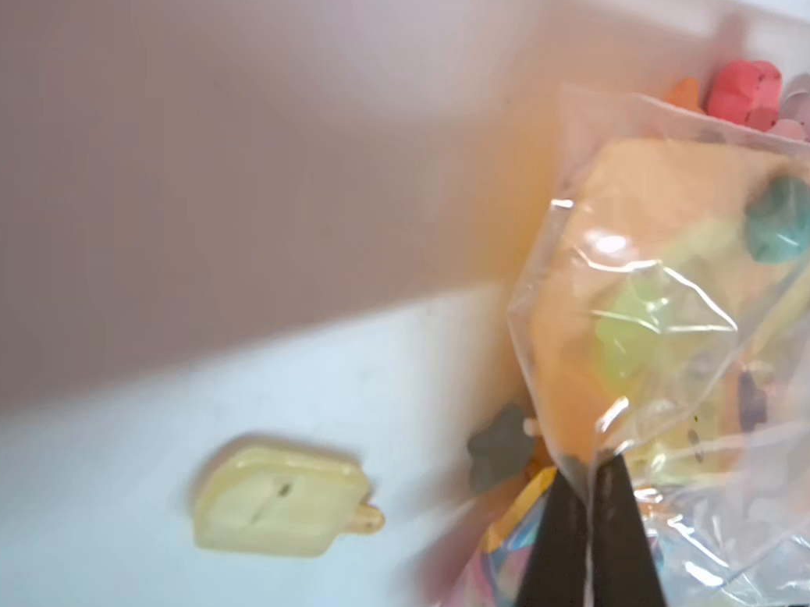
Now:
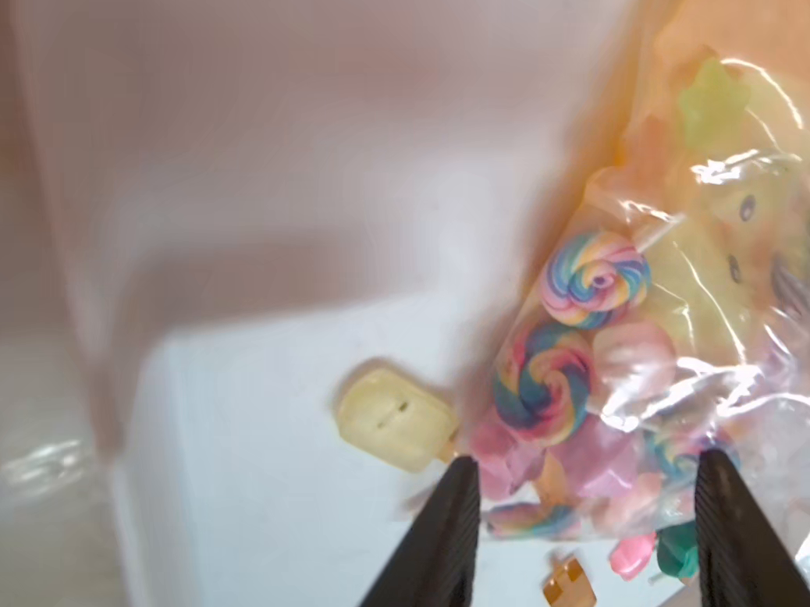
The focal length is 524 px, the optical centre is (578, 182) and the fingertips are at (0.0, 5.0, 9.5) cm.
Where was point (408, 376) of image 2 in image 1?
[292, 446]
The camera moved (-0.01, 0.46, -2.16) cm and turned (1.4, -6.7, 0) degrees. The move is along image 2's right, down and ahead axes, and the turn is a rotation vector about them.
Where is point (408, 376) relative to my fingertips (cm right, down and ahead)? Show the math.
In image 1: (292, 446)
Lens distortion: small
Without the rotation = (292, 446) rotated by (-1.4, 6.7, 0) degrees = (364, 447)
Disparity in y = 447 - 376 = 71 px
Pixels from centre = 447 - 182 = 265 px
Depth = (focal length · move down - pixels from centre · move ahead) / disparity = (524 · 0.46 - 265 · (-2.16)) / 71 = (241.04 - (-572.4)) / 71 = 813.44 / 71 = 11.5 cm
Right of the camera ≈ -3.7 cm
Down from the camera ≈ 4.0 cm
Offset = (right, down, depth) - fingertips = (-3.7, 4.0, 11.5) - (0.0, 5.0, 9.5) = (-3.7, -1.0, 2.0) cm
Would closing now pinch that exact spot? no
